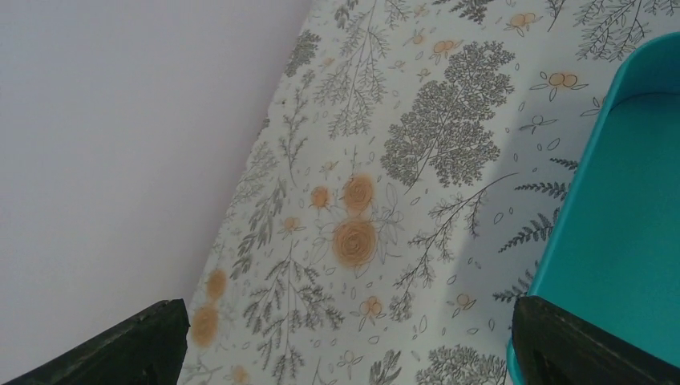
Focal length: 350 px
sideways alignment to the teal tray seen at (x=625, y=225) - Right 157 mm.
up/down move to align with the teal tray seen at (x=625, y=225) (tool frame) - Down 28 mm.
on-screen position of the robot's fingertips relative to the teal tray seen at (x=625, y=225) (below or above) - Below.
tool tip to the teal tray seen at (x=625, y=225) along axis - 97 mm.
